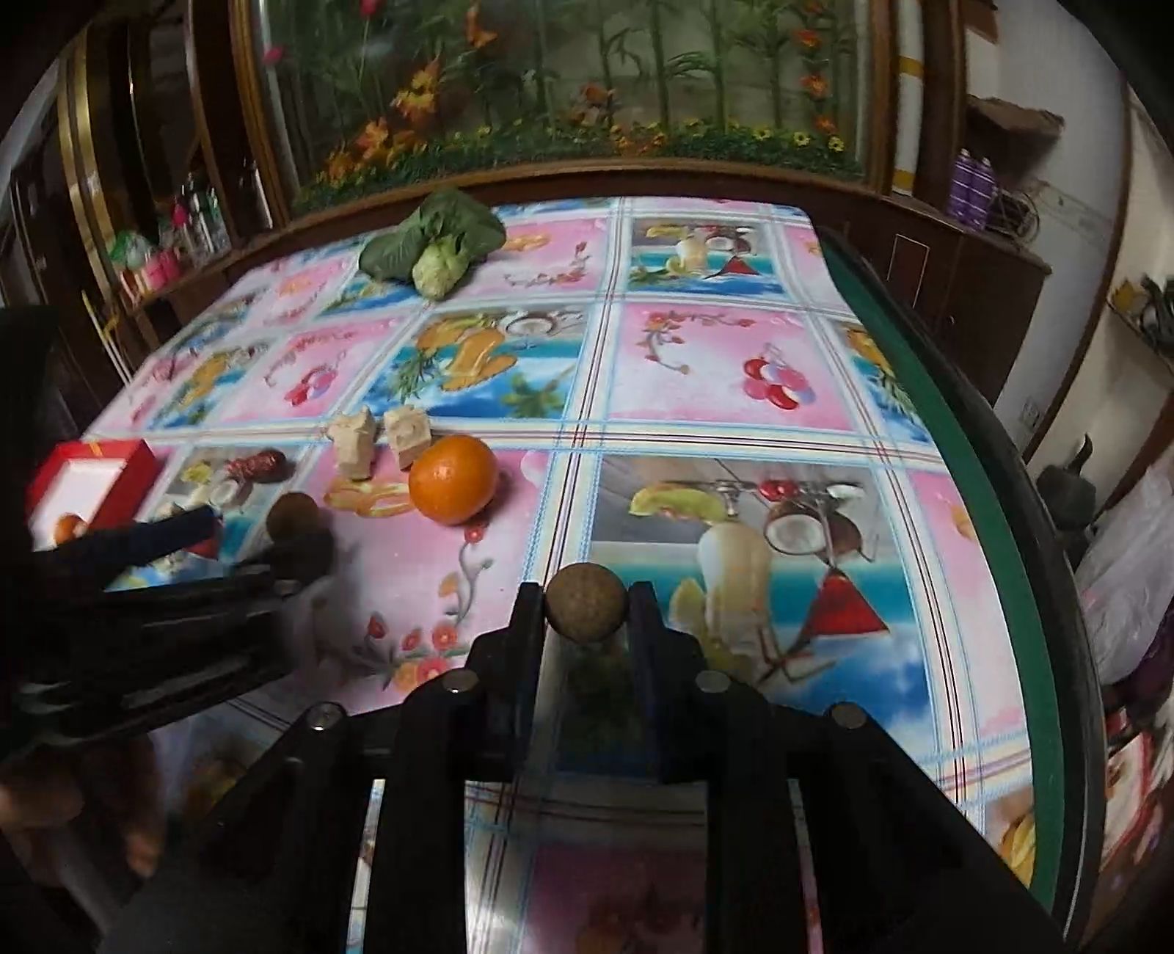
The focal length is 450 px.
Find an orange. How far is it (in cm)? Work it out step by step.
Pixel: (454, 475)
Endpoints: (420, 512), (487, 446)
Span in pixels = sqrt((487 - 420)^2 + (512 - 446)^2) = 94 px
Real span: about 3.5 cm
Depth = focal length * real span / span in pixels = 450 * 3.5 / 94 = 16.8 cm
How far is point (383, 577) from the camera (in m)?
0.159
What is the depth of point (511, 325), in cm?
28.4
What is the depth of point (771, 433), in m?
0.196
